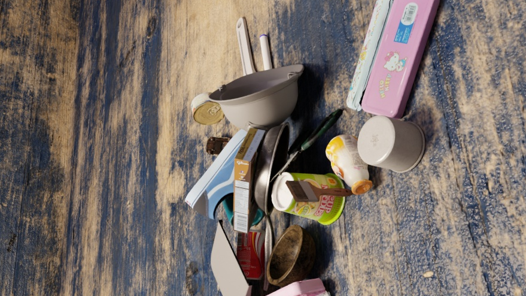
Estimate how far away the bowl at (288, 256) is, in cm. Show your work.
Edges: (291, 225), (291, 283)
True size ≈ 11.0 cm
Size in the image = 283 − 225 = 58 px
Focal length ≈ 550 px
Distance = focal length × true size / size in the image = 550 × 11.0 / 58 = 104.3 cm
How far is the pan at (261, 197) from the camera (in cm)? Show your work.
Edges: (286, 123), (262, 289)
True size ≈ 33.8 cm
Size in the image = √((286 − 262)² + (289 − 123)²) = 168 px
Distance = focal length × true size / size in the image = 550 × 33.8 / 168 = 110.7 cm
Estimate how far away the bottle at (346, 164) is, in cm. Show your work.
Edges: (336, 136), (361, 194)
True size ≈ 11.0 cm
Size in the image = √((361 − 336)² + (194 − 136)²) = 63 px
Distance = focal length × true size / size in the image = 550 × 11.0 / 63 = 96.0 cm
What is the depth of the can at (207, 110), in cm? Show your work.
Edges: (191, 111), (223, 111)
True size ≈ 8.3 cm
Size in the image = 223 − 191 = 32 px
Distance = focal length × true size / size in the image = 550 × 8.3 / 32 = 142.7 cm
